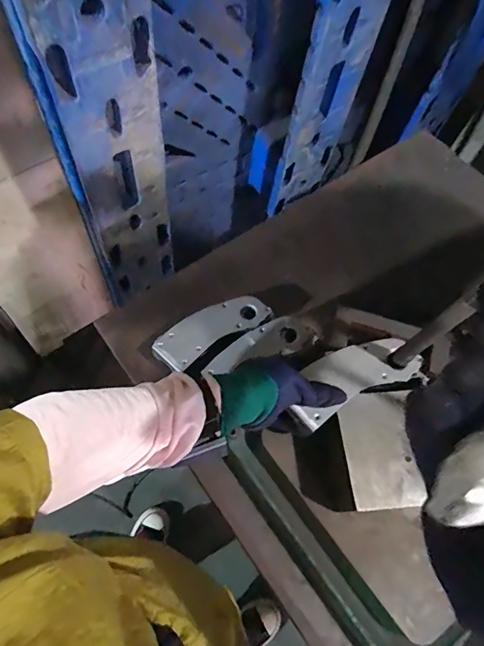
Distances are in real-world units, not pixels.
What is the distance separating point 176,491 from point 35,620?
1.10 metres

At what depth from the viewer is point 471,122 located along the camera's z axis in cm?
124.7

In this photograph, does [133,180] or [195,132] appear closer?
[133,180]

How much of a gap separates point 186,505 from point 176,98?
3.464ft

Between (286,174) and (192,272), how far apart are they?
38.0cm

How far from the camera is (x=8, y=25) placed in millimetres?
554

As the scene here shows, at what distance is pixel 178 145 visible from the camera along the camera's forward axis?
853 millimetres

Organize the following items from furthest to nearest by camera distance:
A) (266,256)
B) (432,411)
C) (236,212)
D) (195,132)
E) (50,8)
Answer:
(236,212) > (195,132) > (266,256) > (50,8) > (432,411)

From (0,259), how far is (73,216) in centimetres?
17.9

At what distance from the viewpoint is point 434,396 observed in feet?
0.63

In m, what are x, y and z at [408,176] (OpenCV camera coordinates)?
(0.316, -0.280, 0.851)

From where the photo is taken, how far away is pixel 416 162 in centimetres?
86.5

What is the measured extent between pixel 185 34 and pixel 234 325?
47.2cm

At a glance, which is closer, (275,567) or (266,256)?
(275,567)

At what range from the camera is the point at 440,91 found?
1.05 meters

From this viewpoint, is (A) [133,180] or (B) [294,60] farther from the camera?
(B) [294,60]

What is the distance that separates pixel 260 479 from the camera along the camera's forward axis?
552 mm

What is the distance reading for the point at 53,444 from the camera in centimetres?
33.4

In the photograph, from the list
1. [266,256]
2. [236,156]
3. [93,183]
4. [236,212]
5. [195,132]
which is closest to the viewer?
[93,183]

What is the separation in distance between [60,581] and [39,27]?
51.3 cm

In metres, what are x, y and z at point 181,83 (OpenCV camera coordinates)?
(-0.108, -0.417, 0.749)

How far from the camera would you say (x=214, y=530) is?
1.24 m

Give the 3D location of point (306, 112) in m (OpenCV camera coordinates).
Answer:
(0.117, -0.390, 0.814)
